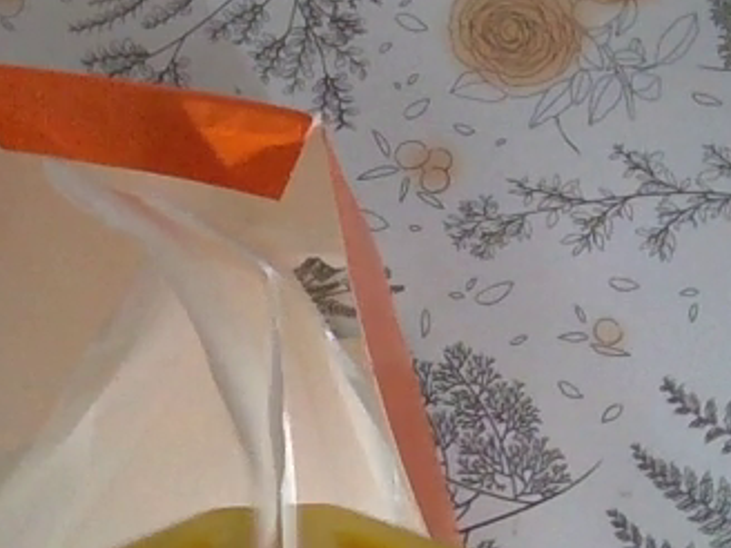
Query: What's the depth to point (x=18, y=143)? Use centimeters. A rough figure will do. Use a full sentence.
Result: The depth of point (x=18, y=143) is 12 cm.
Query: Depth reading at the fern-printed tabletop at (x=705, y=16)? Use centimeters. A rough figure will do. Use a full sentence.
Result: Measured from the camera, the fern-printed tabletop at (x=705, y=16) is 27 cm away.
Query: From where the camera is, is the pale filter packet at (x=130, y=128) the more distant one compared to point (x=413, y=10)?
Result: No.
Query: how far between the pale filter packet at (x=130, y=128) and the fern-printed tabletop at (x=705, y=16)
Use centimeters. A rough figure will do. Use a full sentence.
Result: The distance separating the pale filter packet at (x=130, y=128) and the fern-printed tabletop at (x=705, y=16) is roughly 22 cm.
Query: Say the depth of point (x=625, y=350). Use centimeters. A rough figure will do. Use a full sentence.
Result: The camera is separated from point (x=625, y=350) by 25 cm.
Query: If I'm looking through this camera, how far away is point (x=691, y=70)? Use centimeters. A rough figure will do. Use a full sentence.
Result: From the viewpoint of this photo, point (x=691, y=70) is 27 cm away.
